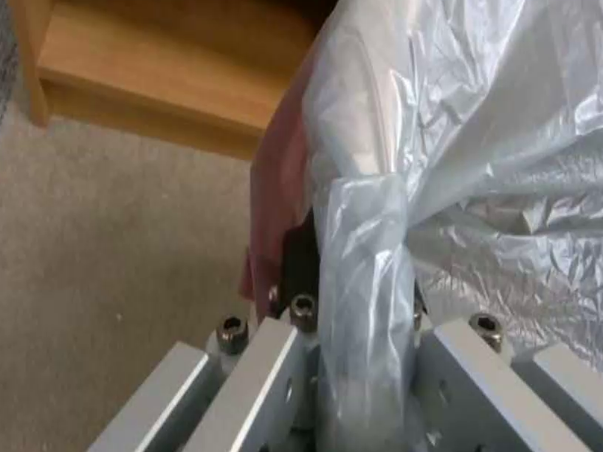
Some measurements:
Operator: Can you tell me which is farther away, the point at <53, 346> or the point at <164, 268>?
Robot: the point at <164, 268>
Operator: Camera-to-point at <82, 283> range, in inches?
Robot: roughly 13.7 inches
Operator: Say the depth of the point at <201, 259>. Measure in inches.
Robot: roughly 16.1 inches
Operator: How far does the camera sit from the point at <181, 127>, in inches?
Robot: roughly 16.5 inches
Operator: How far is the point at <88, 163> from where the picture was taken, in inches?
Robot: roughly 15.3 inches
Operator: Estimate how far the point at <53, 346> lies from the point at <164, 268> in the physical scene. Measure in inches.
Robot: roughly 4.3 inches
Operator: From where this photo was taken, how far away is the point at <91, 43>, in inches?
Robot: roughly 14.4 inches
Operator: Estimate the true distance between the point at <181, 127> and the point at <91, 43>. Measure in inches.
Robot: roughly 4.3 inches
